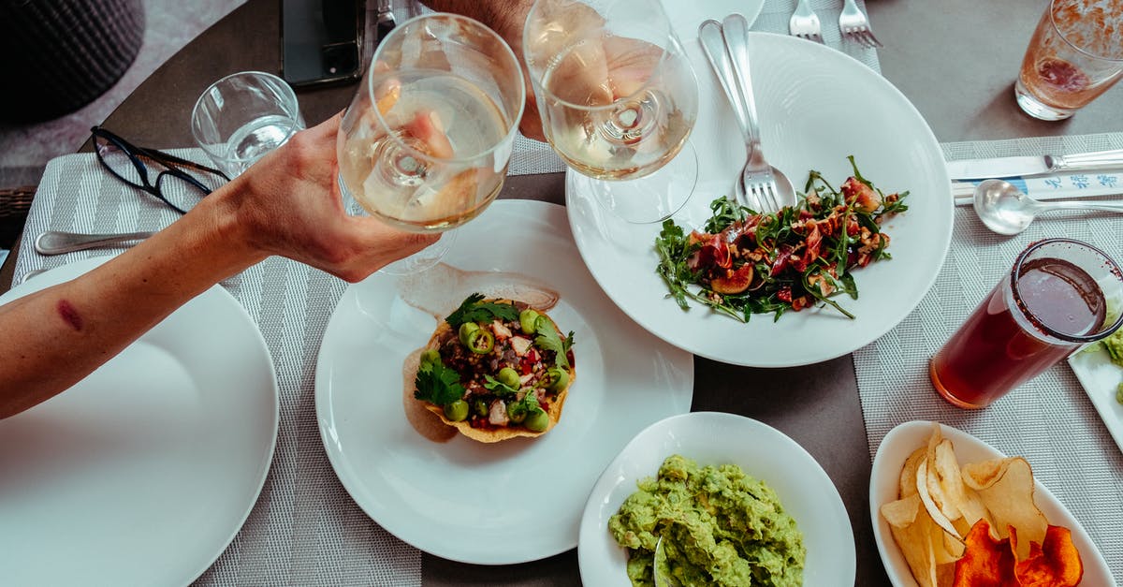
Let me know whether the large white plate at (795,140) exceeds 10 cm in width. Yes
Would you say the wine glass at (431,128) is wider than 6 cm? Yes
Hey, how wide's the water glass at (245,119)? 8.4 cm
Report the depth value at the silver fork at (743,105). 69.5 cm
